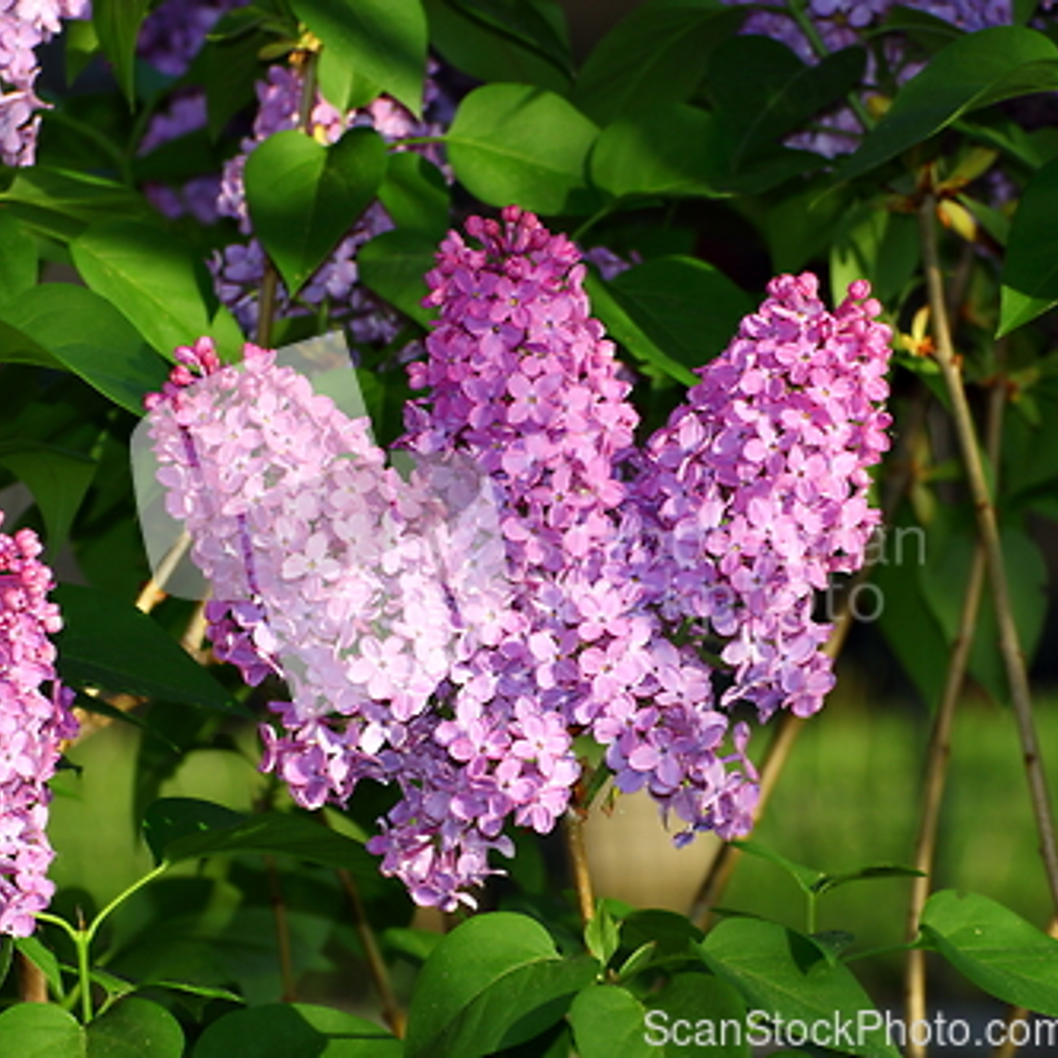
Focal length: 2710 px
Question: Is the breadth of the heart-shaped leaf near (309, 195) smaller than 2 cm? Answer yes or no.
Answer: No

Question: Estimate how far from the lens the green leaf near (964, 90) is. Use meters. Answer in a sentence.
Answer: Relative to the camera, the green leaf near (964, 90) sits at a depth of 0.660 m.

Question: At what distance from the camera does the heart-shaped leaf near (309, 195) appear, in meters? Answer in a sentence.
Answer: The z-distance from the camera to the heart-shaped leaf near (309, 195) is 0.713 m.

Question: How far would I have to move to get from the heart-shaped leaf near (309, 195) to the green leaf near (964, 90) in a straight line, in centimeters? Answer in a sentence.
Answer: The Euclidean distance from the heart-shaped leaf near (309, 195) to the green leaf near (964, 90) measures 17.3 cm.

